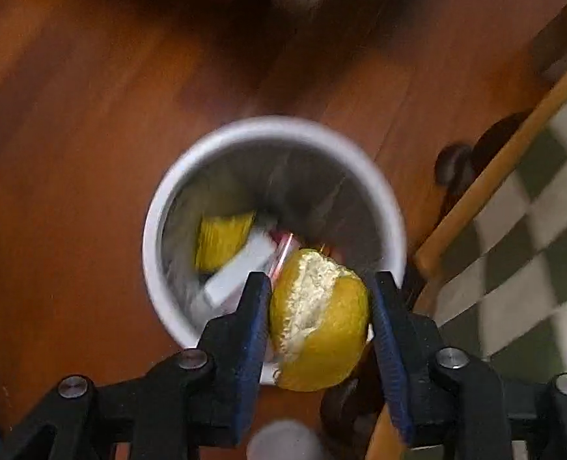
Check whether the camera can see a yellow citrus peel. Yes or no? Yes.
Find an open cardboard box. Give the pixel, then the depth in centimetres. I can't spot any open cardboard box.
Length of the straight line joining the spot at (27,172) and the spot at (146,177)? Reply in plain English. About 23.6 centimeters, straight-line.
